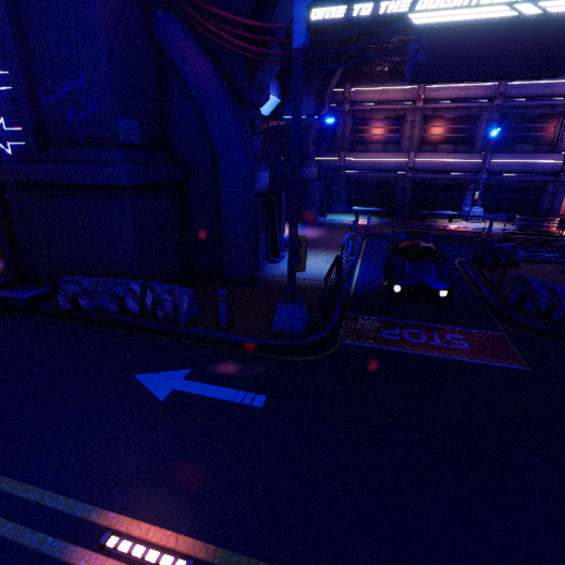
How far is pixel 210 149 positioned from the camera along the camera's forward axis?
1153 cm

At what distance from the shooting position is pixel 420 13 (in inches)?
253

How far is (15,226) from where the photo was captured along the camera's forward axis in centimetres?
1149

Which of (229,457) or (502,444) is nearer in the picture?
(229,457)

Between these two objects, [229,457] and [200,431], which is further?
[200,431]

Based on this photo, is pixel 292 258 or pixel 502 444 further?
pixel 292 258

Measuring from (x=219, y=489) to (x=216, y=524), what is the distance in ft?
1.65

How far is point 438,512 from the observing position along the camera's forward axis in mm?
4618

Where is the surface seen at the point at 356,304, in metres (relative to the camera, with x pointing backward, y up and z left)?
(-11.34, -0.72, -2.39)

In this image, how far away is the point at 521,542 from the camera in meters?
4.27

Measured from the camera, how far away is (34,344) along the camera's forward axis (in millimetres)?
8499

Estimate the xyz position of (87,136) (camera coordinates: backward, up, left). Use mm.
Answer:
(-9812, 4098, 5501)

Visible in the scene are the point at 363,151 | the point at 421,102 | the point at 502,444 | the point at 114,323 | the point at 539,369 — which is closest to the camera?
the point at 502,444

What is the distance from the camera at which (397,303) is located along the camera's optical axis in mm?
11490

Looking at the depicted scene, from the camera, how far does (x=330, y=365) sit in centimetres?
792

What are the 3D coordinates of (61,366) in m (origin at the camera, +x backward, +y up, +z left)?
(-7.63, -1.88, 4.94)

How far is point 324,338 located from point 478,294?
685cm

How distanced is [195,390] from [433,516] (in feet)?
14.9

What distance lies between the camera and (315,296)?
11368 mm

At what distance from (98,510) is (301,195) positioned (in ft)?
75.4

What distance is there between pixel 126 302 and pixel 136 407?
4.16 metres

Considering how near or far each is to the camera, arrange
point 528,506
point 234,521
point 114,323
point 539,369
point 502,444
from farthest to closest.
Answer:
1. point 114,323
2. point 539,369
3. point 502,444
4. point 528,506
5. point 234,521

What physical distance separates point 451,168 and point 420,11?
71.5 ft
